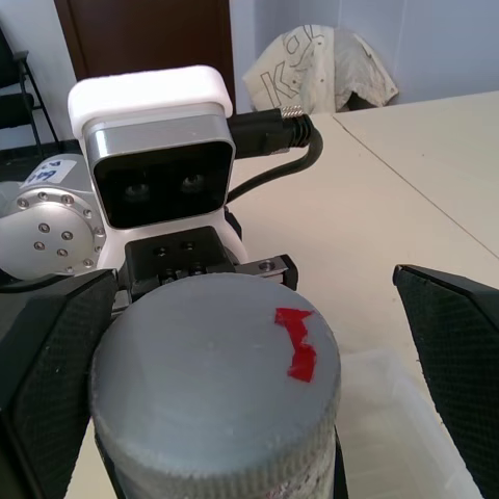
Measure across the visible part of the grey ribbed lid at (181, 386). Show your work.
Actual size: about 4.6 cm
Opposite edges: (90, 386), (339, 386)
Apparent size = 339 - 90 = 249 px
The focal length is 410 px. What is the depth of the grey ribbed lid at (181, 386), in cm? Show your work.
Depth = focal length * actual size / apparent size = 410 * 4.6 / 249 = 7.6 cm
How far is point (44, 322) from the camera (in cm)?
6.7
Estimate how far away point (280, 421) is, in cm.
6.7
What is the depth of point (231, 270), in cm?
13.5
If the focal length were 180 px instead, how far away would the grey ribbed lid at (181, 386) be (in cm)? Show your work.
Depth = focal length * actual size / apparent size = 180 * 4.6 / 249 = 3.3 cm
